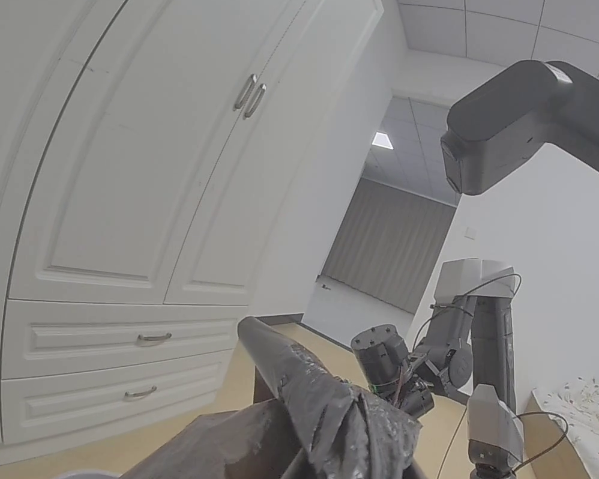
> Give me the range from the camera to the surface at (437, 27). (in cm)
225.2
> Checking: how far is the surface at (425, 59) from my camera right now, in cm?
263.3
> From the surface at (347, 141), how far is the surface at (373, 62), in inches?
27.9
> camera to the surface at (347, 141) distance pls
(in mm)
2523
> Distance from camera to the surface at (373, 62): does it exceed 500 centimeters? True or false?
False.
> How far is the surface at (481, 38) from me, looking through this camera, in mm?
2108
